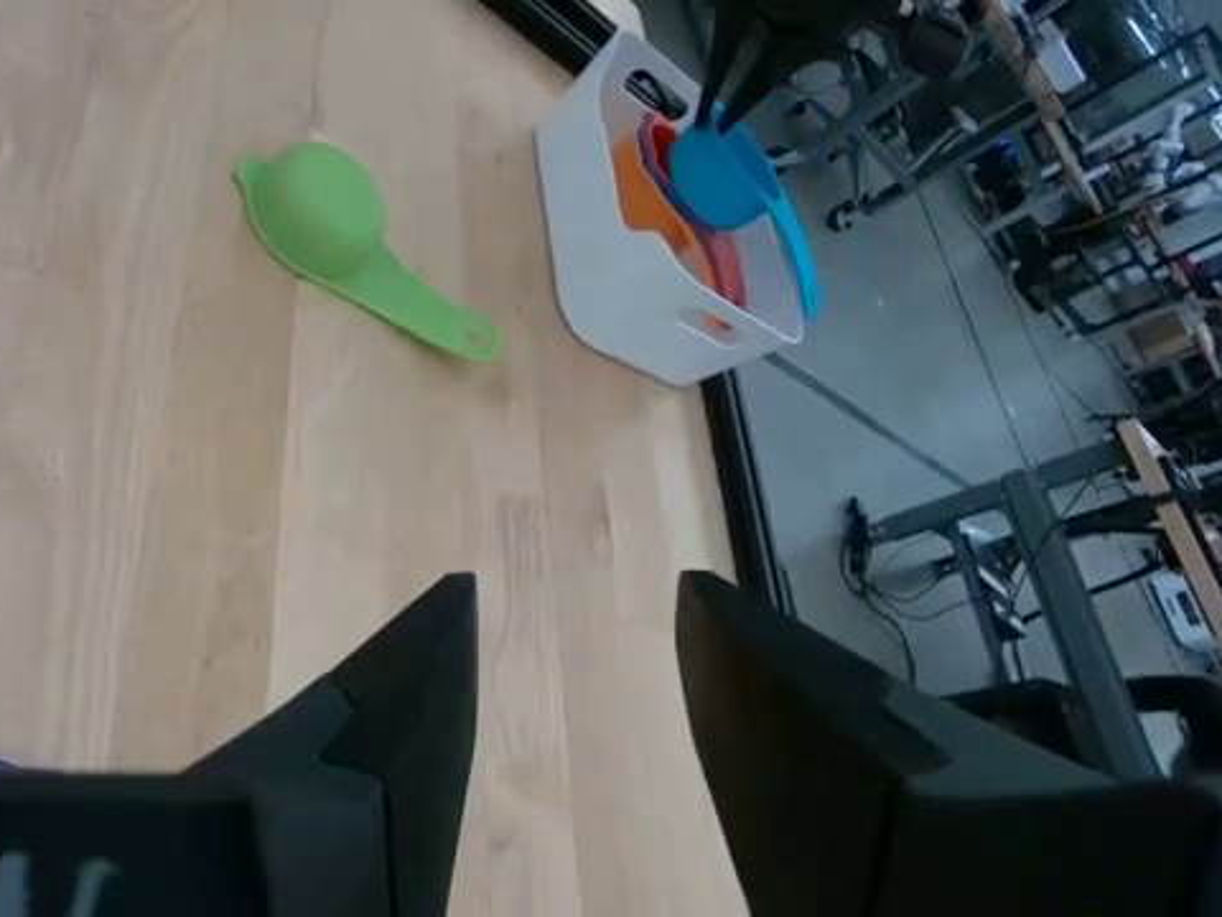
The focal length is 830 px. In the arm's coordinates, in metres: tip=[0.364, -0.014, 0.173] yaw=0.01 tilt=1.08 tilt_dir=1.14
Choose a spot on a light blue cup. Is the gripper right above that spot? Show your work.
Light blue cup: pixel (726, 179)
Where the gripper would land: (126, 800)
Gap right in the picture ≈ 0.230 m
Gap up in the picture ≈ 0.353 m
Picture right, in the arm's axes = (cos(yaw), sin(yaw)) = (cos(0.01), sin(0.01)) = (1.000, 0.010)
Picture up, in the arm's axes = (-sin(yaw), cos(yaw)) = (-0.010, 1.000)
Move = gap right * picture right + gap up * picture up = 0.230 * (1.000, 0.010) + 0.353 * (-0.010, 1.000) = (0.226, 0.355) m
New position = tip + move = (0.364, -0.014) + (0.226, 0.355) = (0.590, 0.341) m
Distance to move = sqrt(0.226^2 + 0.355^2) = 0.421 m
Lined up (within 0.02 m)? 0.421 >= 0.02, so no
